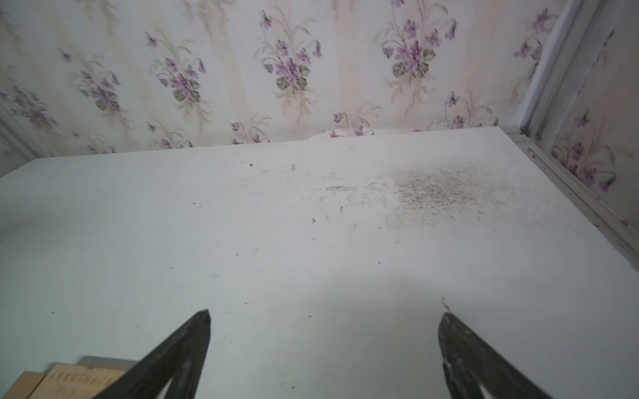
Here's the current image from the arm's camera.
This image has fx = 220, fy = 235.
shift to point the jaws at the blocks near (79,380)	0.203 m to the left, then 0.124 m down
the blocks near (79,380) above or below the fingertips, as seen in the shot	below
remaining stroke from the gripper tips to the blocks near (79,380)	0.041 m
